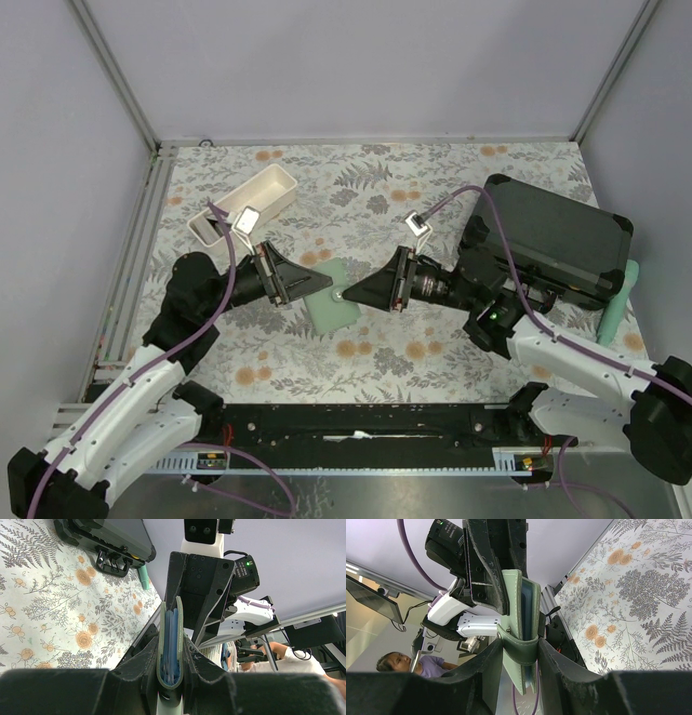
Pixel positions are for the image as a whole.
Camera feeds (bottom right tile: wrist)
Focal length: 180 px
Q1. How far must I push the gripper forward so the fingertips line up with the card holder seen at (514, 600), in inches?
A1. Roughly 0.7 in.

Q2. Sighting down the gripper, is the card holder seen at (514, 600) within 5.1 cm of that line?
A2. Yes.

